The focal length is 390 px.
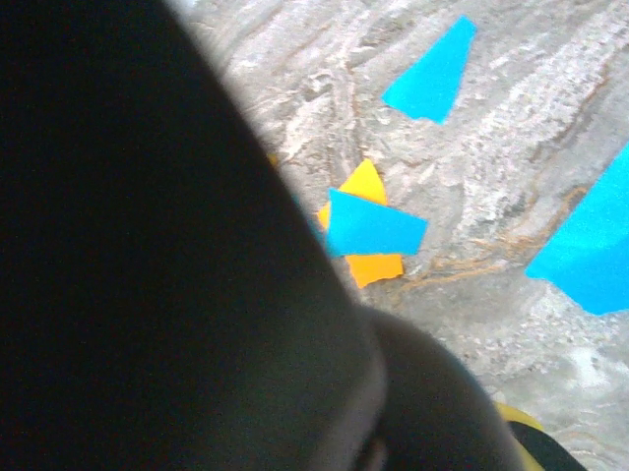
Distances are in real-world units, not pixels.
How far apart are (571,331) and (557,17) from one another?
6.26 inches

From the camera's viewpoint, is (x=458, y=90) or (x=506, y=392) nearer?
(x=506, y=392)

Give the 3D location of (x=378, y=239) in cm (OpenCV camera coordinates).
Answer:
(4.0, 0.2, 24.3)

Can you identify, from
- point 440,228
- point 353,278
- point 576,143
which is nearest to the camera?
point 576,143

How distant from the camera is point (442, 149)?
8.88 inches

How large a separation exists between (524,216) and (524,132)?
0.045 meters

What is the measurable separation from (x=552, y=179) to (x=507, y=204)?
0.92 inches

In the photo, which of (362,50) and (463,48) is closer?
(463,48)

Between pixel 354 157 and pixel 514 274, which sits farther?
pixel 354 157

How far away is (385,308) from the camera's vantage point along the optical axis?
23.6 cm

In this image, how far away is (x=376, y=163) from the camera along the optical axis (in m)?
0.252

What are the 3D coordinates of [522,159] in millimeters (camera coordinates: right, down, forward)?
(108, -39, 198)

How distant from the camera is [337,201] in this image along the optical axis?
10.42 inches

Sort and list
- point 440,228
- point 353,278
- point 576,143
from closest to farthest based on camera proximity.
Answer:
1. point 576,143
2. point 440,228
3. point 353,278

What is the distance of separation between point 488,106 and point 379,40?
3.77 inches

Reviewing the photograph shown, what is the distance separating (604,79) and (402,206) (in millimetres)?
116

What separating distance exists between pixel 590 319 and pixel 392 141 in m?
0.145

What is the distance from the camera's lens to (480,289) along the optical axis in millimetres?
203

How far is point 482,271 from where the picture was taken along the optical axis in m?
0.204

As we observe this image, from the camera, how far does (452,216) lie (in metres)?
0.217

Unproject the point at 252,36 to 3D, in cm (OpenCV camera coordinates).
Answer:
(-5.6, -18.1, 34.8)

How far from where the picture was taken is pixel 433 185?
22.6 cm

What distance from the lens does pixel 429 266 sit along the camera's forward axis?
22.2cm
